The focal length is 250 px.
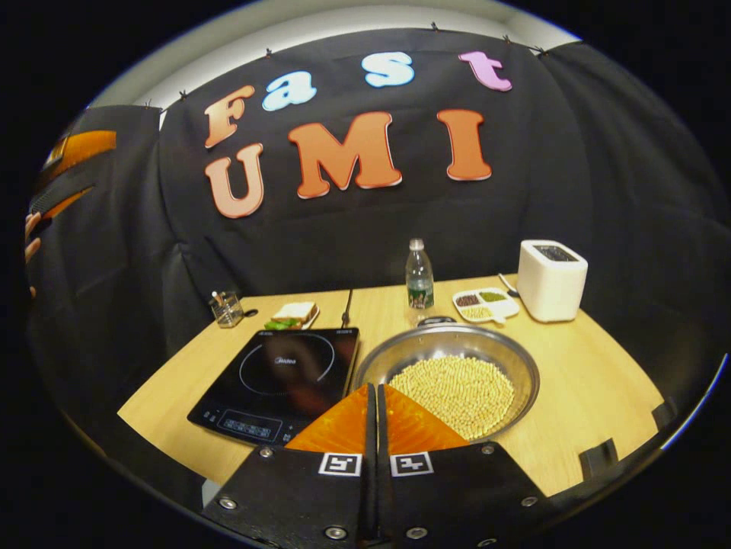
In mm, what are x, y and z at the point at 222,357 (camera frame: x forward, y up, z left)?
(492, -226, 352)

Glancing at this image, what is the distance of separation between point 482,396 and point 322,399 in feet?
0.77

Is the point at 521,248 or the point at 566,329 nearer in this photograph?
the point at 566,329

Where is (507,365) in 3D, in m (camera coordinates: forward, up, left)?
(0.315, -0.163, -0.225)

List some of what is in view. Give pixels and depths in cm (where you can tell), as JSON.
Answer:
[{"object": "sandwich plate", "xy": [292, 313], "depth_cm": 60.4}, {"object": "white toaster", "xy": [551, 278], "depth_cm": 38.8}, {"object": "small glass", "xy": [225, 307]}, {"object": "cord", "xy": [346, 312]}, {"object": "water bottle", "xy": [419, 274]}, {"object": "steel pot", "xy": [447, 348], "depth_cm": 39.2}]

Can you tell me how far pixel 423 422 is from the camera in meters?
0.09

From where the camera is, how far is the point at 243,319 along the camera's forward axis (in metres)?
0.69

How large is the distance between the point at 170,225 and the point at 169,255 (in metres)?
0.15

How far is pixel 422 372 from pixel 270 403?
0.824 feet

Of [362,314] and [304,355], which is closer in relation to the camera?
[304,355]

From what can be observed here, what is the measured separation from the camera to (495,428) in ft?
0.72

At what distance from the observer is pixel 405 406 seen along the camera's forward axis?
11.0 centimetres

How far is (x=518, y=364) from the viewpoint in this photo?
0.963ft

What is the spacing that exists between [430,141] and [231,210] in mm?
739

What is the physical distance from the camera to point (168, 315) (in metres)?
0.73

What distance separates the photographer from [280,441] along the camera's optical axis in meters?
0.22

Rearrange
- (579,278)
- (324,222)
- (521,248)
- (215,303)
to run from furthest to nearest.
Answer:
(324,222) → (215,303) → (521,248) → (579,278)

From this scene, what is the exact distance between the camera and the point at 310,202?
75.9 cm
